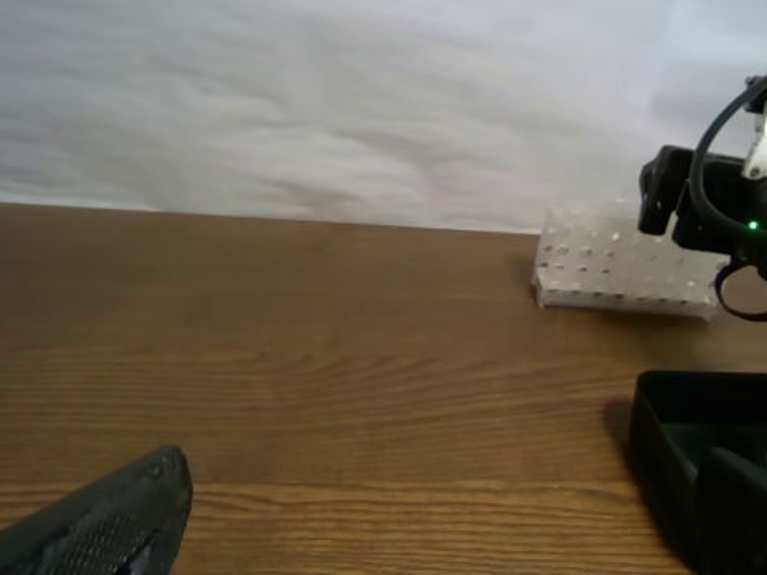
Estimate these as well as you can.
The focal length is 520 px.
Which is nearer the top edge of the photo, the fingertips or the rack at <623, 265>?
The rack at <623, 265> is nearer the top of the photo than the fingertips.
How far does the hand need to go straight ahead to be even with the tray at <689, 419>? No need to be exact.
That'd be 23 cm.
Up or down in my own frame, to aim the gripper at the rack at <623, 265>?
It's down.
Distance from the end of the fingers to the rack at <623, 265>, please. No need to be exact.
Distance is 43 cm.
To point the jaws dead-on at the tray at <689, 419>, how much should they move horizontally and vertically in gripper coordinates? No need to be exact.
You'd move 17 cm right and 17 cm down.
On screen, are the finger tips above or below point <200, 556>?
In the photo, the finger tips are above point <200, 556>.
